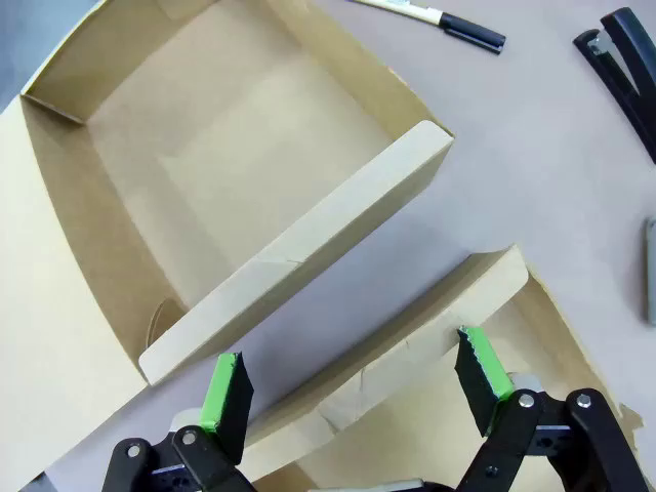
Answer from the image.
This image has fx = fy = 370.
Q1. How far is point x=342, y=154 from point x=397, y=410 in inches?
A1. ~6.8 inches

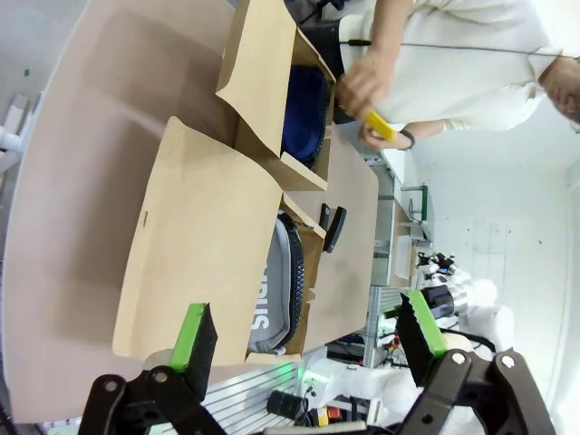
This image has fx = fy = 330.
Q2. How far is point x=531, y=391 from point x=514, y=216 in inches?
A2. ~144.8 inches

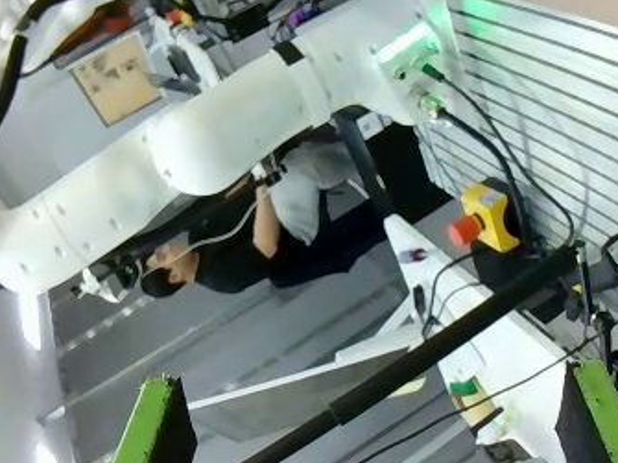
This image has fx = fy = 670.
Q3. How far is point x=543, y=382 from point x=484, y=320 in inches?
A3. ~15.0 inches

